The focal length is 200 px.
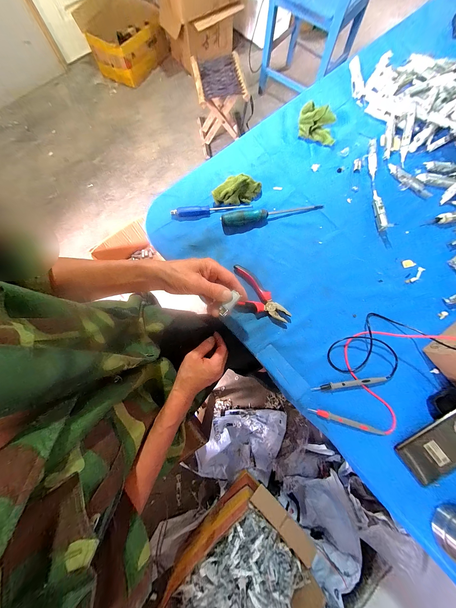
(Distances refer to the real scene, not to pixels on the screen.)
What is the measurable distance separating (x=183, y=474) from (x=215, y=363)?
0.85m

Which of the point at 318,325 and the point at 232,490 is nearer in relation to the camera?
the point at 318,325

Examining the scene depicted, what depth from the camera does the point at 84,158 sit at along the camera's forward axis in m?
1.30

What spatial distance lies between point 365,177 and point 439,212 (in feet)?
0.63

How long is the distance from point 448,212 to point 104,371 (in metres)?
0.76

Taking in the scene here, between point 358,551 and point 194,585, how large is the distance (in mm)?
553

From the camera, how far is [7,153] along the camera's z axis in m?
1.26

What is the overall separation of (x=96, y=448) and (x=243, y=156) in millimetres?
649

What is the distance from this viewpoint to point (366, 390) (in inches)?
15.45

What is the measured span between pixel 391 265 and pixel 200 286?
17.56 inches

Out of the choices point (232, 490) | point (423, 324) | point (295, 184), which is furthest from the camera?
point (232, 490)

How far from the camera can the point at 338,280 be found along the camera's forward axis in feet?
1.47

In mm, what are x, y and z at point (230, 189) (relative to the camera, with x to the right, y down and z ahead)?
(6, -262, 450)

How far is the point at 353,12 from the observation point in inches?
40.69

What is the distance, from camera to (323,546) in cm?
71.0

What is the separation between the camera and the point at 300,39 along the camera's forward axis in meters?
1.36

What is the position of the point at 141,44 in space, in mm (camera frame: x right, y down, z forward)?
(-577, -1736, 1313)

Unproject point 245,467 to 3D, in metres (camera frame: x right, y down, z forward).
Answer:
(0.082, 0.745, 0.897)

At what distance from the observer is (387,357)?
399mm

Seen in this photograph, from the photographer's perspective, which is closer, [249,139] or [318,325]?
[318,325]

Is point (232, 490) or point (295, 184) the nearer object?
point (295, 184)

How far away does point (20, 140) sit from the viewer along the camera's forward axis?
1.30 metres

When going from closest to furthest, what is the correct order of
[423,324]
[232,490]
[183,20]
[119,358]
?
[119,358]
[423,324]
[232,490]
[183,20]
